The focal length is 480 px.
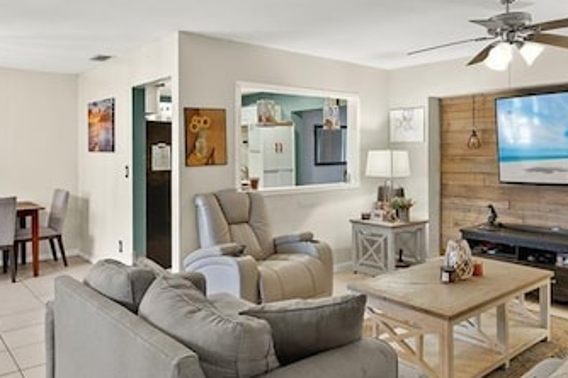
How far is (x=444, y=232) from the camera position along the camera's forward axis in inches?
221

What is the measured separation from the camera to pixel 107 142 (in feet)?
18.3

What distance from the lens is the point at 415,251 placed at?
526cm

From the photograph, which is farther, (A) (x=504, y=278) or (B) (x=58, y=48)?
(B) (x=58, y=48)

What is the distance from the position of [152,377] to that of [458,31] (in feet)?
12.4

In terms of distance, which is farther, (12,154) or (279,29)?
(12,154)

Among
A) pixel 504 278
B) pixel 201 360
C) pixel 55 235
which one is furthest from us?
pixel 55 235

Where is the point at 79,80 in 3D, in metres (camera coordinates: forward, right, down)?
(6.45, -2.66, -1.43)

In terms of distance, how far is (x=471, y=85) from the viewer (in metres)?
4.99

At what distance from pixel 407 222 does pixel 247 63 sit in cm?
235

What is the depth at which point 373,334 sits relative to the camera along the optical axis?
3.31 meters

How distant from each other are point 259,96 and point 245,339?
5.90 m

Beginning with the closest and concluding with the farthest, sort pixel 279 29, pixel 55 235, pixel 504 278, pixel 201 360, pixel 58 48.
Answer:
pixel 201 360 < pixel 504 278 < pixel 279 29 < pixel 58 48 < pixel 55 235

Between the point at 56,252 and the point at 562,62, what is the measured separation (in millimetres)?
6139

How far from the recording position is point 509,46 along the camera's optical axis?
2.76m

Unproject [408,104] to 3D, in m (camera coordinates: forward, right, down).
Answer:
(5.70, 1.53, -1.03)

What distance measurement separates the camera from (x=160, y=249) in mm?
5816

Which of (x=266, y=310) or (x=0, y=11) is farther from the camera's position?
(x=0, y=11)

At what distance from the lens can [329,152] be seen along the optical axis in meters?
6.60

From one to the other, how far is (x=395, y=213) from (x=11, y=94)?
4791mm

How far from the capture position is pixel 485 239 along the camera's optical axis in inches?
179

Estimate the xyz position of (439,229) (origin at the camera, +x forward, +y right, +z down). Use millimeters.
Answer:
(5630, 1864, 465)

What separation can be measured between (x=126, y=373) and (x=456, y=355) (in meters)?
2.17
